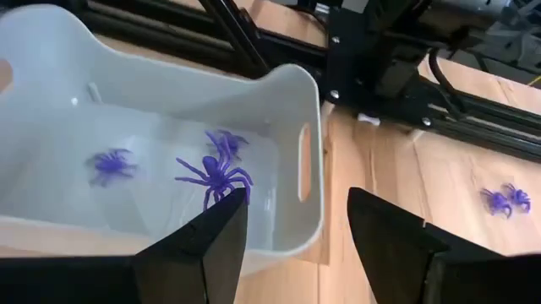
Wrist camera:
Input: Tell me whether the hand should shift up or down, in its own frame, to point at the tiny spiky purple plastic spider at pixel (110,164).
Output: down
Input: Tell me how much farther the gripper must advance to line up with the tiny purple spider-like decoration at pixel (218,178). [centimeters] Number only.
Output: 11
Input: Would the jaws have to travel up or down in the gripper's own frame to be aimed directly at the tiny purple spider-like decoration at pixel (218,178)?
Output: down
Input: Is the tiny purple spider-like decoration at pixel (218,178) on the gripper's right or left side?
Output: left
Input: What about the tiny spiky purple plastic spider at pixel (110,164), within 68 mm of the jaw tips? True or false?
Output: False
